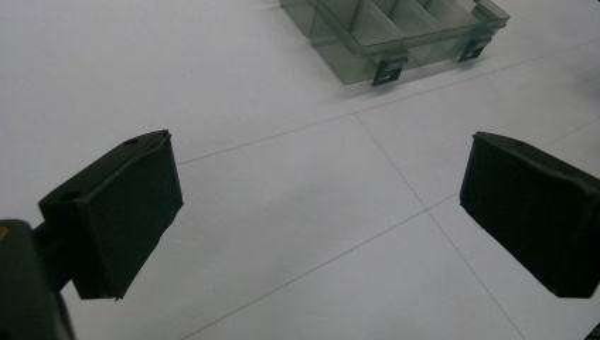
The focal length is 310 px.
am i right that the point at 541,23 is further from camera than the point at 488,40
yes
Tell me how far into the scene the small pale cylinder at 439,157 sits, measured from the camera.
This image doesn't seem to have a small pale cylinder in it.
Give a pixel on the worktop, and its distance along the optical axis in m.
283,211, 0.187m
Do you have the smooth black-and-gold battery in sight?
no
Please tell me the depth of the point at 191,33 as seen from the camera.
Looks like 0.257m.
